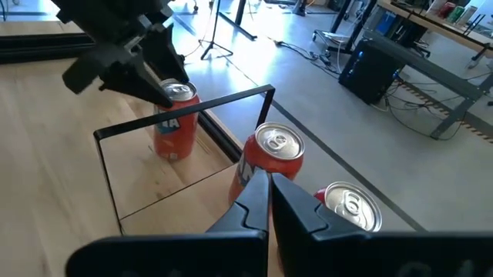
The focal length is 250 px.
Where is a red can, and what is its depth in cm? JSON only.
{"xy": [274, 145], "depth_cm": 25.4}
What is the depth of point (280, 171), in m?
0.249
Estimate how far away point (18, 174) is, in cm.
33.6
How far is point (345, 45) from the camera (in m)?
3.373
